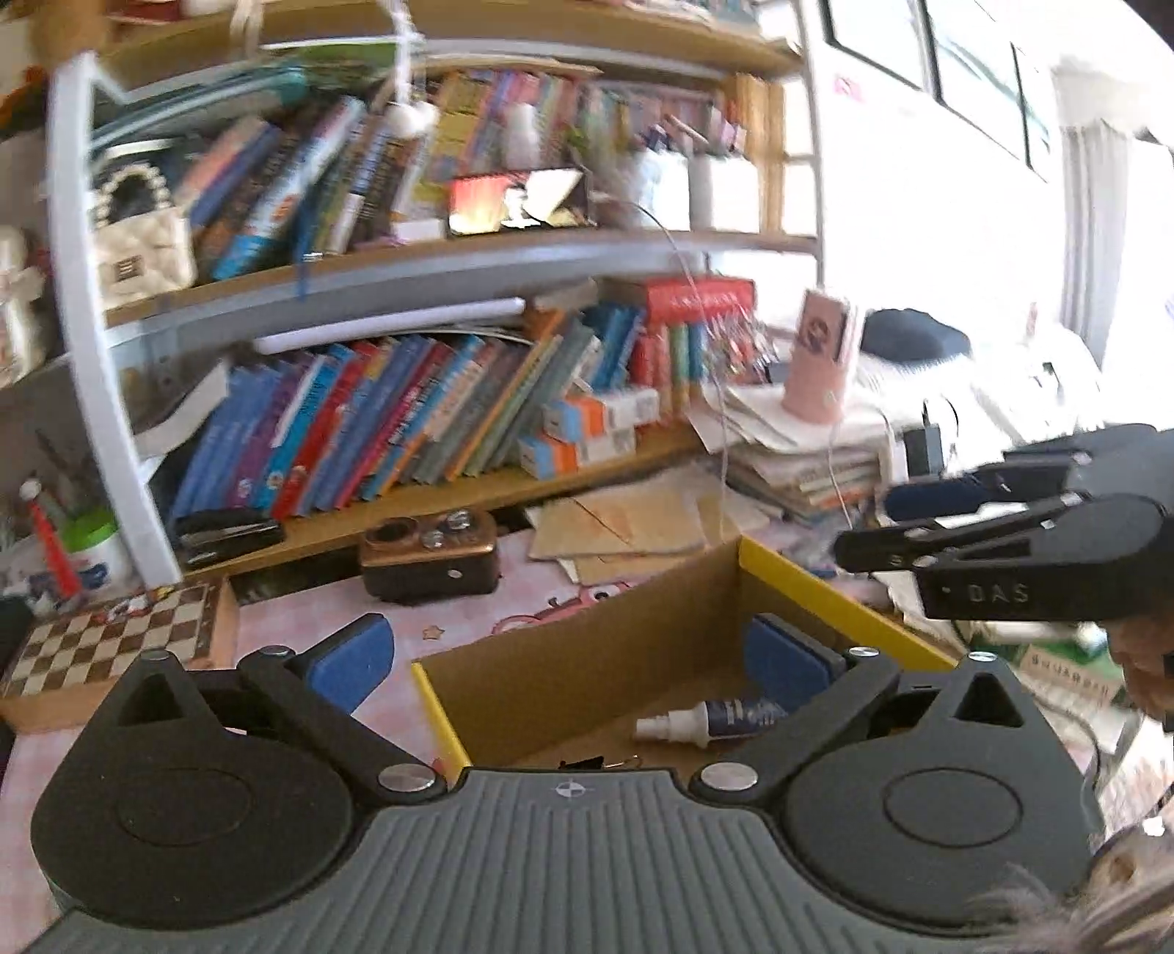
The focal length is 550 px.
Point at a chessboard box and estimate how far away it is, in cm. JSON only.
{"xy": [111, 646], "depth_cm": 36.8}
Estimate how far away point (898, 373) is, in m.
1.040
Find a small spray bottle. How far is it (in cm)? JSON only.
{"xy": [705, 721], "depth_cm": 32.6}
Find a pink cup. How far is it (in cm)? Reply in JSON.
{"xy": [819, 367], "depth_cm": 61.4}
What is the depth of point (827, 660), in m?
0.097
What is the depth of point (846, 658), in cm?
9.5
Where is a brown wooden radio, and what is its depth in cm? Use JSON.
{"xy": [434, 561], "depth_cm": 49.5}
